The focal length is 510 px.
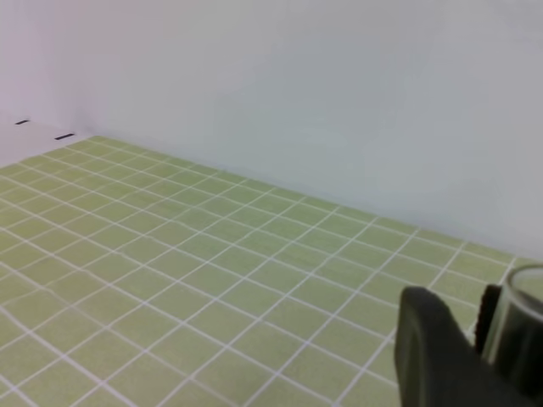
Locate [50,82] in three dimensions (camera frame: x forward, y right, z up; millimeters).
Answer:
(893, -363, 231)

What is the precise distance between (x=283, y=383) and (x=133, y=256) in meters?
0.226

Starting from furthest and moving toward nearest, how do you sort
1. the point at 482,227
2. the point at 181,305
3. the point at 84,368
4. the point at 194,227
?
the point at 194,227 > the point at 482,227 > the point at 181,305 > the point at 84,368

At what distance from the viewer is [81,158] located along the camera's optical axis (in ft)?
2.532

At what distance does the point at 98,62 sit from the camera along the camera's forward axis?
2.580ft

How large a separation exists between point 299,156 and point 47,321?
333 millimetres

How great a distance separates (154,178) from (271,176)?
0.160 meters

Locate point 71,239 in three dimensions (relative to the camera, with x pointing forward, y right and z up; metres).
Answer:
(0.550, -0.202, -0.024)

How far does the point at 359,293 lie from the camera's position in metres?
0.448

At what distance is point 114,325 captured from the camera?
1.379 ft

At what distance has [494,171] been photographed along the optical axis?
0.486 meters

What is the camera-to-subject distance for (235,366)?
14.72 inches

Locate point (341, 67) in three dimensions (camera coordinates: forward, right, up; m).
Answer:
(0.537, 0.082, 0.156)

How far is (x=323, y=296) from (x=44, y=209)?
364mm

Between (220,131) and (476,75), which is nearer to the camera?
(476,75)

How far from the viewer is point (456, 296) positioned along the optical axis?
1.448ft

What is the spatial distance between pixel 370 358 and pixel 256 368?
83 millimetres

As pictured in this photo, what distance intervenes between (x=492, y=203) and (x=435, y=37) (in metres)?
0.165

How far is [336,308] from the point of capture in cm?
43.2

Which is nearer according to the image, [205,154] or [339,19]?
[339,19]

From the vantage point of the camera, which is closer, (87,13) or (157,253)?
(157,253)

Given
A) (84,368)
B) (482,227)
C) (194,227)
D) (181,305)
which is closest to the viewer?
(84,368)

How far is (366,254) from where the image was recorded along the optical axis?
0.506 meters
